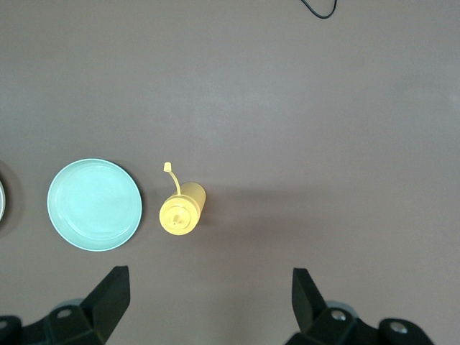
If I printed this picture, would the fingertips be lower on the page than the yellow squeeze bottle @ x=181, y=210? yes
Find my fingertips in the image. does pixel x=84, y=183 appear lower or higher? higher
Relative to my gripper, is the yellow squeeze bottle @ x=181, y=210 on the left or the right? left
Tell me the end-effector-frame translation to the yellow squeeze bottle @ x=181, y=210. left 6.5 centimetres, down 2.8 centimetres and forward 26.7 centimetres
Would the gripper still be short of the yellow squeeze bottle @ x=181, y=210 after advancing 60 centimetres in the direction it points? no
